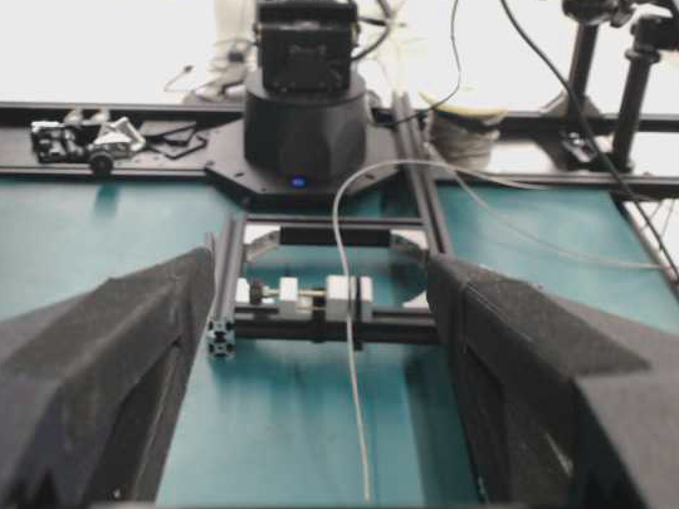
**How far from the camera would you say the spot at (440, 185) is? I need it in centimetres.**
I'd say 82.6 centimetres.

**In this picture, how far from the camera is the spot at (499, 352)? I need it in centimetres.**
12.0 centimetres or so.

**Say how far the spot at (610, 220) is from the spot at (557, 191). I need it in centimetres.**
I get 6.7 centimetres.

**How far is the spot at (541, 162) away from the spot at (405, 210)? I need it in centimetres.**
Around 19.2 centimetres.

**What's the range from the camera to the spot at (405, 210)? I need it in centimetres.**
77.5 centimetres.

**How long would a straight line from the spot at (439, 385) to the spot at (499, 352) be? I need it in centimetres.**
Straight line: 45.4 centimetres.

